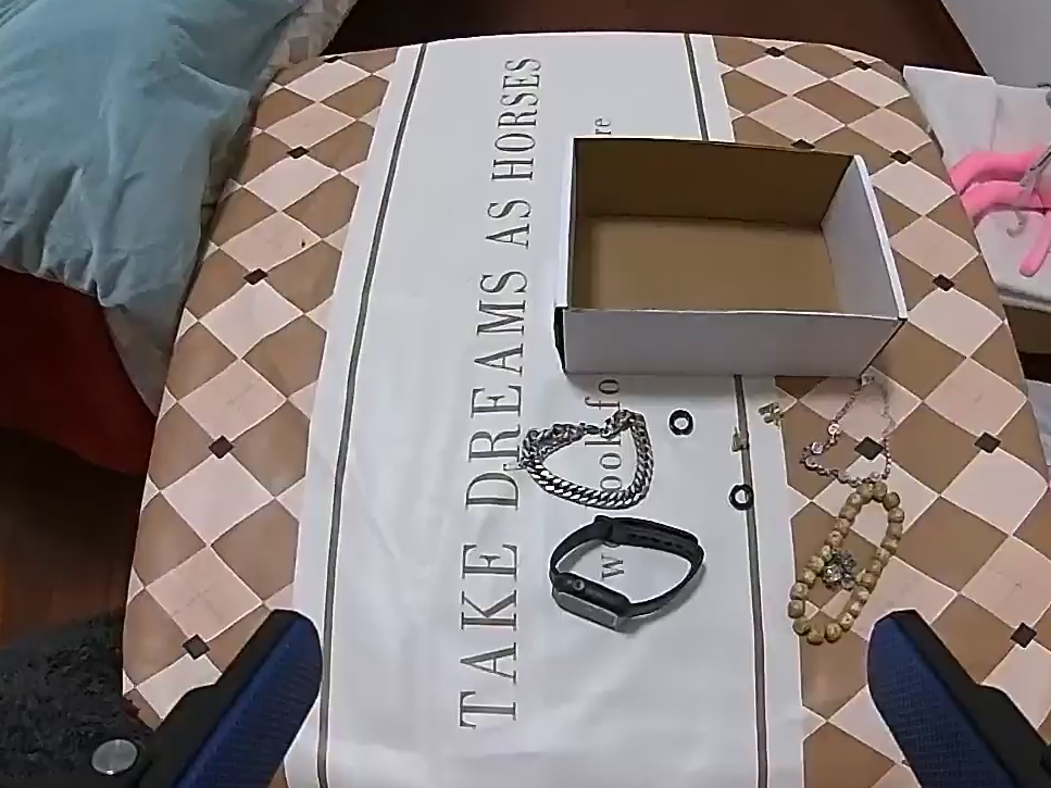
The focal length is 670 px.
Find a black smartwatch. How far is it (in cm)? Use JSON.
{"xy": [582, 596], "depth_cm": 29.9}
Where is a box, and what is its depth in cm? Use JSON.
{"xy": [708, 258], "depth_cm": 40.6}
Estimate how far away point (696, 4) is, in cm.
120.0
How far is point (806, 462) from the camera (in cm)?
35.4
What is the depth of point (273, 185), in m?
0.432
